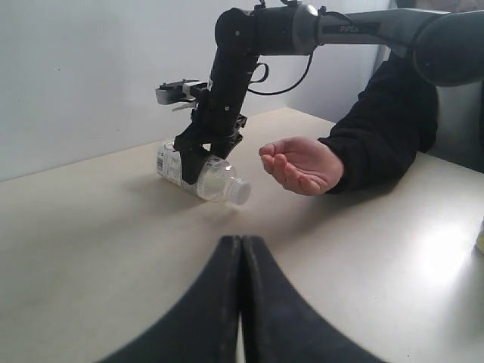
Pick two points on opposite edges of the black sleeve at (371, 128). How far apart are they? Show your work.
Physical size ~ 15.9 cm
Edge pixels: (350, 111), (411, 162)
Size in pixels = sqrt((411 - 350)**2 + (162 - 111)**2) = 80 px
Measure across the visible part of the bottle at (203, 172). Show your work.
Physical size ~ 6.4 cm
Edge pixels: (196, 194), (210, 156)
Size in pixels = sqrt((210 - 196)**2 + (194 - 156)**2) = 40 px
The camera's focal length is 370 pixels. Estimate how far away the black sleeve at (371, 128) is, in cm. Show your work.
Depth = focal length * physical size / size in pixels = 370 * 15.9 / 80 = 73.5 cm
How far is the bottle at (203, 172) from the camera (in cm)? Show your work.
Depth = focal length * physical size / size in pixels = 370 * 6.4 / 40 = 59.2 cm
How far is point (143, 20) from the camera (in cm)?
66.4
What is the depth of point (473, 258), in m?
0.52
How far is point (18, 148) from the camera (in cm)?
59.8
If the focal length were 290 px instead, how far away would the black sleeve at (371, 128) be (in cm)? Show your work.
Depth = focal length * physical size / size in pixels = 290 * 15.9 / 80 = 57.6 cm
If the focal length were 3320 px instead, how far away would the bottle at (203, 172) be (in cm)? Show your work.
Depth = focal length * physical size / size in pixels = 3320 * 6.4 / 40 = 531.2 cm
